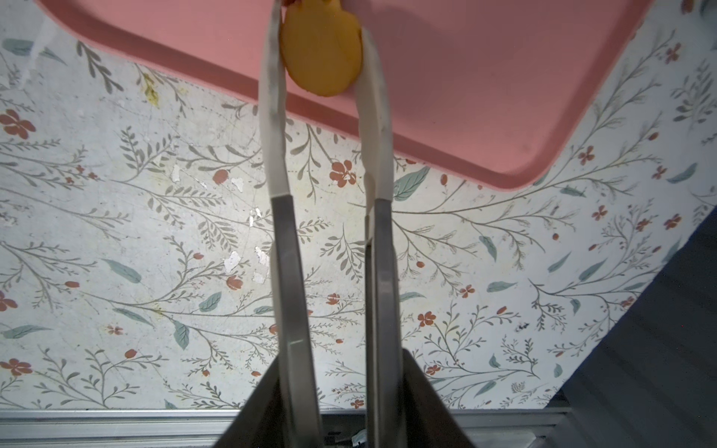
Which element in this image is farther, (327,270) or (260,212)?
(327,270)

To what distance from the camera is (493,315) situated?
260 millimetres

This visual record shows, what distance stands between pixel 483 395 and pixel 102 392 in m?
0.406

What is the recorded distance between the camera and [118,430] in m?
0.242

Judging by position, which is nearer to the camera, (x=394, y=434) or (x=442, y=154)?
(x=394, y=434)

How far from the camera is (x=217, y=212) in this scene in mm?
171

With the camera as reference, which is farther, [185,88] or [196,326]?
[196,326]

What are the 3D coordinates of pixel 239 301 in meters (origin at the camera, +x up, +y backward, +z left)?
(-0.061, -0.203, 0.088)

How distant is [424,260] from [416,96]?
0.122 metres

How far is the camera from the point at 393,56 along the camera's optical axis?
0.146 m

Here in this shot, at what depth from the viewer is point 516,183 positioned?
7.36 inches

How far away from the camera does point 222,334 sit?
0.214 m

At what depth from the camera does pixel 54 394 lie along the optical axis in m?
0.212

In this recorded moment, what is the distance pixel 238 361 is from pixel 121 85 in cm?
21.2

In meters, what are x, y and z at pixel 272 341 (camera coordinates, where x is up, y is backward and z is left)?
(-0.102, -0.226, 0.067)

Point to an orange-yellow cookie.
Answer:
(320, 58)

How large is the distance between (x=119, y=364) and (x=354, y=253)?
215 millimetres

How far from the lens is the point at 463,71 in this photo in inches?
6.15
